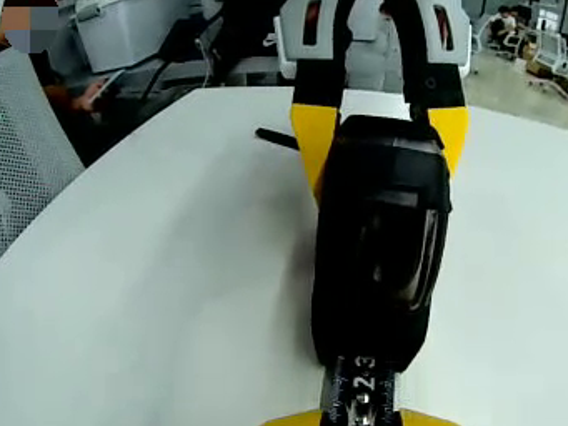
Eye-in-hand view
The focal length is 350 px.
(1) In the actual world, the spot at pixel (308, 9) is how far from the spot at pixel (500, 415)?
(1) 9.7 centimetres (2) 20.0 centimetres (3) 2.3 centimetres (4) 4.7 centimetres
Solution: (2)
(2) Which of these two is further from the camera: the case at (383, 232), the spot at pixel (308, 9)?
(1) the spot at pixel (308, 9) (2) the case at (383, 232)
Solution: (1)
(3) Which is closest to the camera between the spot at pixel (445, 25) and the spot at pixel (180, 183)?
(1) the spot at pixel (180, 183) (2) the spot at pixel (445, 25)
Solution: (2)
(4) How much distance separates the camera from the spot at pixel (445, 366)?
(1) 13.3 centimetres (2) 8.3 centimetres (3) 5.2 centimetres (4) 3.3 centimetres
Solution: (1)
